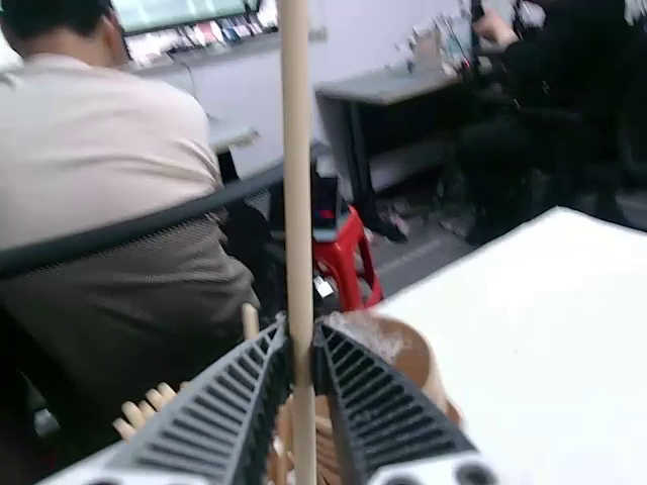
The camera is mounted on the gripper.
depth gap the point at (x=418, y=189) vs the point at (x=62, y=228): 1571 millimetres
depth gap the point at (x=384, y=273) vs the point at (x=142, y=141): 1012 millimetres
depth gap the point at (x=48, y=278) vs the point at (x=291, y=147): 429 millimetres
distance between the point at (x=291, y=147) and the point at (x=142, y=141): 590 millimetres
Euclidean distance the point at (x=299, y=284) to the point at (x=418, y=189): 2118 millimetres
